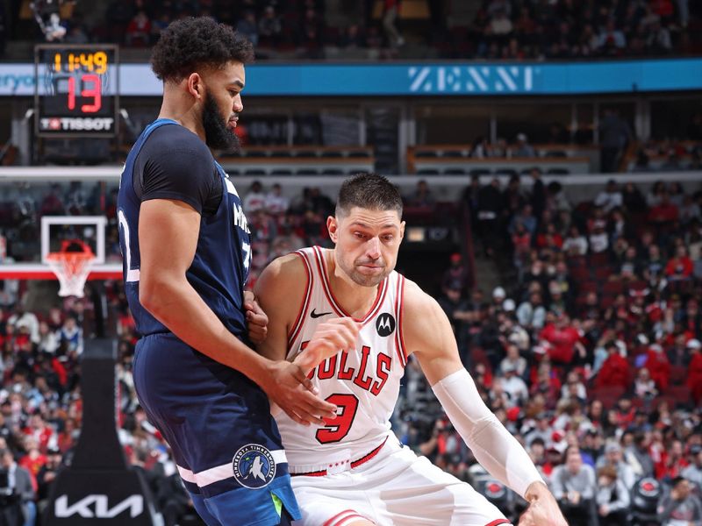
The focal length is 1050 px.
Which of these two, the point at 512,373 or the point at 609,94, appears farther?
the point at 609,94

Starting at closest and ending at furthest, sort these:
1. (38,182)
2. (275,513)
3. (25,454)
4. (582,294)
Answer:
(275,513) → (38,182) → (25,454) → (582,294)

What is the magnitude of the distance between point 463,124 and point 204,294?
20.8m

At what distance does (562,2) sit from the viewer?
75.2 ft

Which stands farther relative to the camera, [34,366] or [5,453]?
[34,366]

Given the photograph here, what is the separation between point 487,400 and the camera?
1341 centimetres

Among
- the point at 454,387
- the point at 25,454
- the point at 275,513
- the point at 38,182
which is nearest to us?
the point at 275,513

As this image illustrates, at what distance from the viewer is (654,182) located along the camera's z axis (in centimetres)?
2089

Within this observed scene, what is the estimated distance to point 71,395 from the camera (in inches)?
545

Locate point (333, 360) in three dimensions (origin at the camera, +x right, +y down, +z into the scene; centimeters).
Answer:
(-7, 36, 384)

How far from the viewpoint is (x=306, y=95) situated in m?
21.7

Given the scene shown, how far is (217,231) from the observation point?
3301mm

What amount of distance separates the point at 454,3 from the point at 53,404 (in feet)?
49.3

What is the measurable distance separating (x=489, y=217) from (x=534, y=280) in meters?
3.22

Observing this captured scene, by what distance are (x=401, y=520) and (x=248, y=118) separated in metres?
19.8

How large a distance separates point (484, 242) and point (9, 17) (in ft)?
39.0

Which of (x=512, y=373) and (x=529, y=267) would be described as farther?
(x=529, y=267)

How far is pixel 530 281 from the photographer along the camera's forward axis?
16781 mm

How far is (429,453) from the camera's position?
12.1m

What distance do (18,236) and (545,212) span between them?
433 inches

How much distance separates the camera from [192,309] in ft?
10.1

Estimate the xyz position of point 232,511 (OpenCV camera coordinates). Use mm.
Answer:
(-366, 772, 3252)

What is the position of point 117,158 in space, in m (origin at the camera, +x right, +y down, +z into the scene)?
(-2.38, -1.07, 10.65)
